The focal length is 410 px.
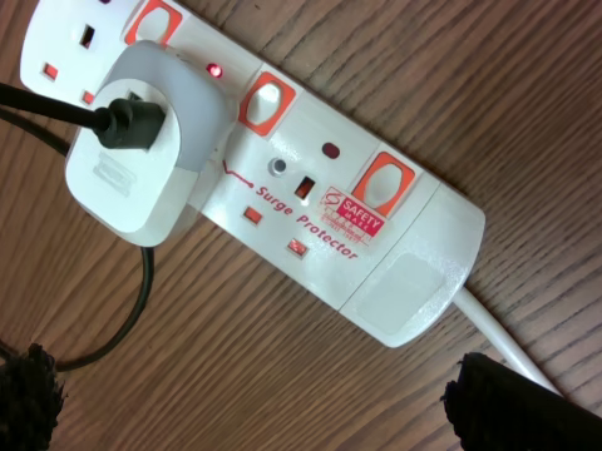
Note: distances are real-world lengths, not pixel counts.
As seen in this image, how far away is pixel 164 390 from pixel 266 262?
0.349 feet

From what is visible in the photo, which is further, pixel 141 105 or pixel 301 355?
pixel 301 355

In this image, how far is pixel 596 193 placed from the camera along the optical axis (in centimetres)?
16.5

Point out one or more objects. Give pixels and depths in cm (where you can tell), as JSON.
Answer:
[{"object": "white adapter", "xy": [136, 158], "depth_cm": 13.0}, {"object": "small red light", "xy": [213, 72]}, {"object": "socket", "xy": [317, 214], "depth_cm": 16.0}]

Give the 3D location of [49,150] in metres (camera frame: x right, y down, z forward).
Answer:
(-0.134, -0.040, 0.204)

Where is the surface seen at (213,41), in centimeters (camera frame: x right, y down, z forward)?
(-3.4, -7.1, 15.5)

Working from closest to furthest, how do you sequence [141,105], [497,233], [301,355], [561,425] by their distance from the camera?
[561,425] → [141,105] → [497,233] → [301,355]

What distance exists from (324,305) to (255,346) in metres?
0.04

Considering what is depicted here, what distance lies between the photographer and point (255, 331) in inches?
8.24

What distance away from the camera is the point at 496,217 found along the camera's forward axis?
17.4 cm

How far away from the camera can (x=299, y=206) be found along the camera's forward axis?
0.16 metres

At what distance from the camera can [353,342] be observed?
0.20 m

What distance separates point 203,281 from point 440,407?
0.429 feet

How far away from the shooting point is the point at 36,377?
8.0 centimetres

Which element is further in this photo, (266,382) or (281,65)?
(266,382)

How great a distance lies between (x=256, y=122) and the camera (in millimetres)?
155

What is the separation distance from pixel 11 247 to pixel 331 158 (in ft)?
0.66

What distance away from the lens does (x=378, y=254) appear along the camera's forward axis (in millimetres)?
159
